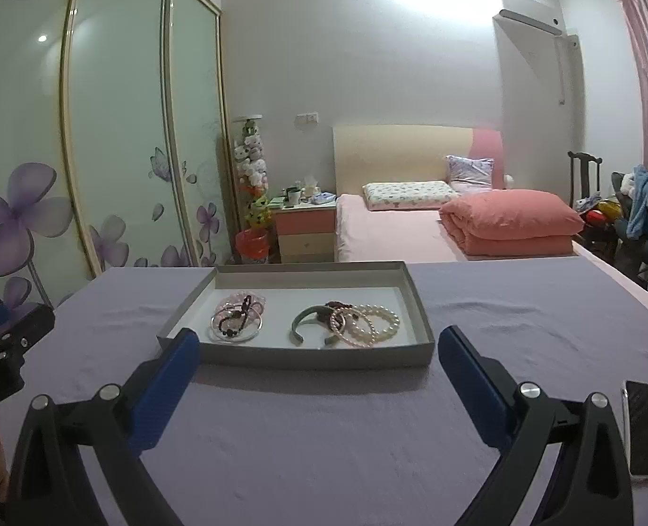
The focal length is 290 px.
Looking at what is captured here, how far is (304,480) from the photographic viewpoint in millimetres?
182

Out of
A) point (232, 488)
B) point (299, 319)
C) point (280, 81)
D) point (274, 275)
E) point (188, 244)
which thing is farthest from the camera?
point (280, 81)

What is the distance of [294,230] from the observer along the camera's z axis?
209.7 cm

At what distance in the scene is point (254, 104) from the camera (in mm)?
2023

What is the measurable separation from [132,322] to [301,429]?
0.32 meters

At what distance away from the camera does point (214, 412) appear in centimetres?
24.6

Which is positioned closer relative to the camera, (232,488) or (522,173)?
(232,488)

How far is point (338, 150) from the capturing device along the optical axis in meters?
2.10

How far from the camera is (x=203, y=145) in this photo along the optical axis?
1763 mm

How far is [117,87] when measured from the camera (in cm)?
85.1

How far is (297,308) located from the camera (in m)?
0.41

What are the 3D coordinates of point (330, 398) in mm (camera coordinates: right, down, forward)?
(7, 133, 263)

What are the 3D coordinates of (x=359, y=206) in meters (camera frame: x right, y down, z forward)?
(0.241, -0.377, 1.925)

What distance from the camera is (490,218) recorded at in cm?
109.8

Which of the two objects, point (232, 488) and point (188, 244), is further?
point (188, 244)

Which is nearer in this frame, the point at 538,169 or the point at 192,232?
the point at 192,232

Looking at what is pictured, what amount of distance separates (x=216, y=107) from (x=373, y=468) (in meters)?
2.35

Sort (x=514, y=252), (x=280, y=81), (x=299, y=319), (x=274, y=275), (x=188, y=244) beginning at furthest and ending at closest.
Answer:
(x=280, y=81)
(x=188, y=244)
(x=514, y=252)
(x=274, y=275)
(x=299, y=319)

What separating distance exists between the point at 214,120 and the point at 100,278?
5.803 ft

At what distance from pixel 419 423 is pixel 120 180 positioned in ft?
4.39

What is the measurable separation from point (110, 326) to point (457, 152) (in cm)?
237.8

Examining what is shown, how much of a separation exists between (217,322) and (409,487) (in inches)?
12.17

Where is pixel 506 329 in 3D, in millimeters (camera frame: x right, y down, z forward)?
(237, 89, 319)
